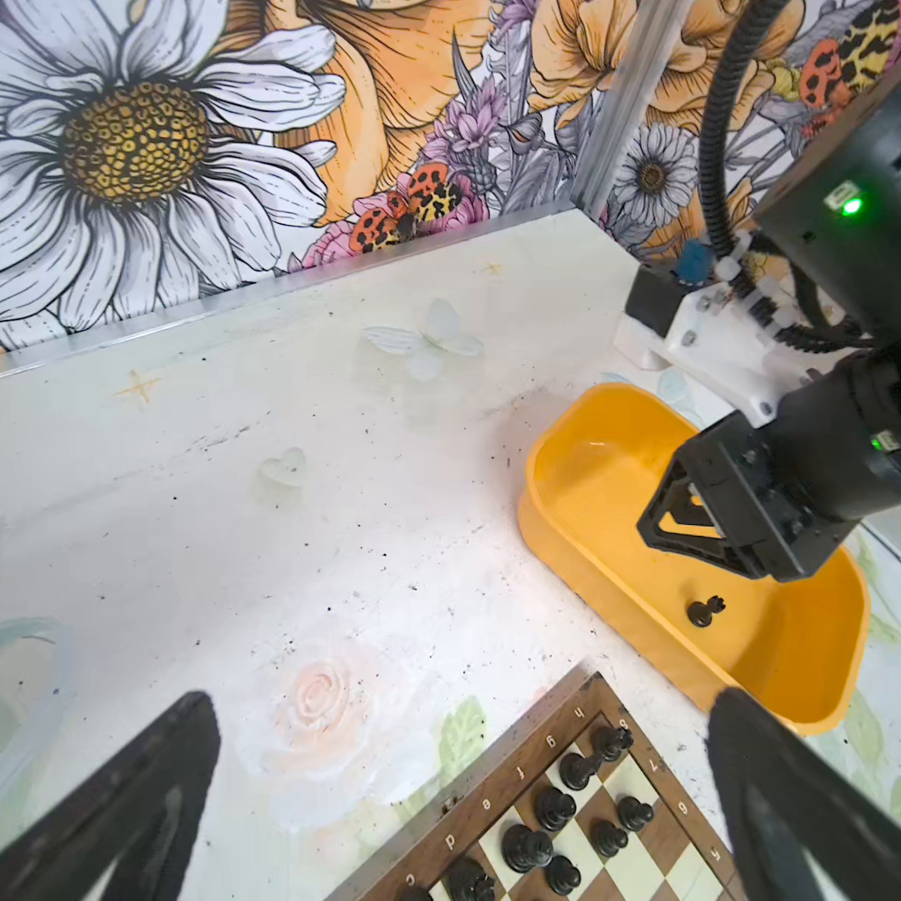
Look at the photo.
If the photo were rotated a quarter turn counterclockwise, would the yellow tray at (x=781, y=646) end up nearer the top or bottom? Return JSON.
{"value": "top"}

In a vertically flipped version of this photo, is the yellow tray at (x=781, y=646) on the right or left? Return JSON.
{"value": "right"}

